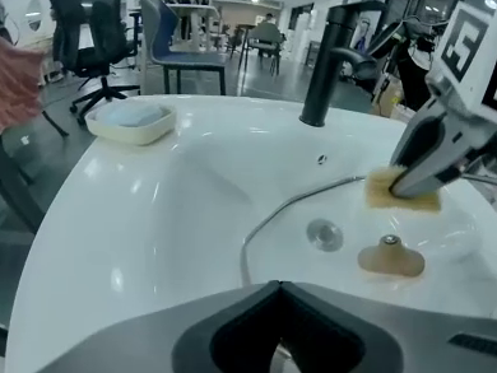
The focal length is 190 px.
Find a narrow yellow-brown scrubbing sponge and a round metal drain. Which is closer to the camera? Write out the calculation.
Narrow yellow-brown scrubbing sponge: at (379, 182), depth ≈ 19.9 cm
Round metal drain: at (321, 232), depth ≈ 28.7 cm
Comparison: 19.9 < 28.7
Closer: narrow yellow-brown scrubbing sponge
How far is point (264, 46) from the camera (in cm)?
240.4
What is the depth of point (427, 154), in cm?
15.2
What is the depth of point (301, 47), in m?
3.873
